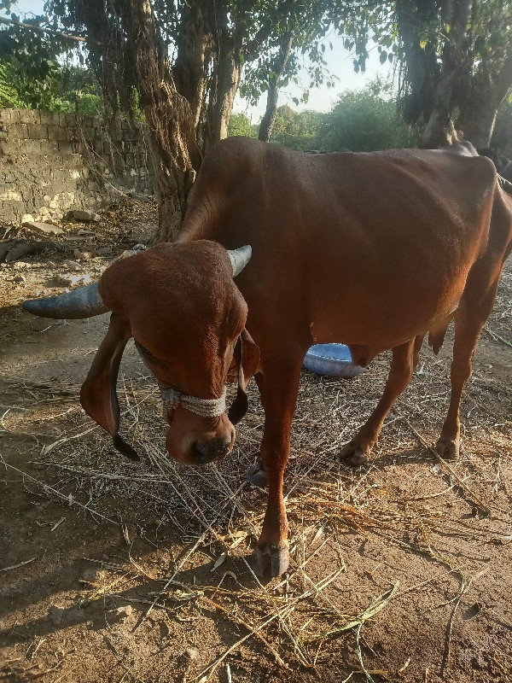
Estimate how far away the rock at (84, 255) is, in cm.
850.0
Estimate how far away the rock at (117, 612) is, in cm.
232.6
